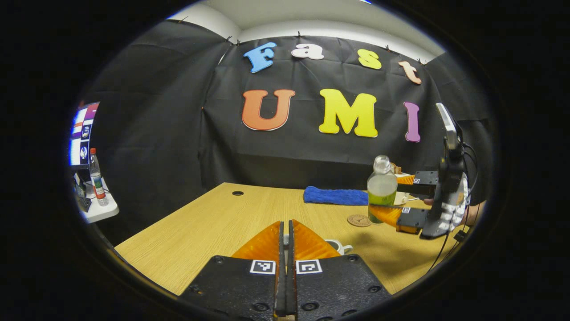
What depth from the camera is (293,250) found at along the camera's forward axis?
8.6 centimetres

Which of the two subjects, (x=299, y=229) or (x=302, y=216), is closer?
(x=299, y=229)

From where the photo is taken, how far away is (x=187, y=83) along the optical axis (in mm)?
565

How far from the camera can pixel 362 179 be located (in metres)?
0.70

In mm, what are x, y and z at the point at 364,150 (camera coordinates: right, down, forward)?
(423, -90, 677)

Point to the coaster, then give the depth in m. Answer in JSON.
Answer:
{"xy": [359, 220], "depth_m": 0.391}

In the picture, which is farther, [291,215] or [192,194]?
[192,194]

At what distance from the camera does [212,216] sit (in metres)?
0.37

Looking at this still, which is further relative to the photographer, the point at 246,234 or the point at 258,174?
the point at 258,174

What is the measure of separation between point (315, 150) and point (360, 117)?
33.5 cm

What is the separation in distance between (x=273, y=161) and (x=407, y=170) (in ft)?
2.73

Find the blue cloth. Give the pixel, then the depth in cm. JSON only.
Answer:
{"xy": [336, 196], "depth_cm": 58.9}

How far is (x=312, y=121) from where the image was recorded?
0.71 m

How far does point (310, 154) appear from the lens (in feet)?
2.35

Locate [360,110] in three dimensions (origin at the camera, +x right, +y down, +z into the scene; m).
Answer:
(0.413, -0.340, 0.660)

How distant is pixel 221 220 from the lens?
35.8cm

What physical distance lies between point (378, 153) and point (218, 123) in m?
0.94

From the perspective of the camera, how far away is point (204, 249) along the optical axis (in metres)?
0.21

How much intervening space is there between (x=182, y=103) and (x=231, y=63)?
1.634 feet
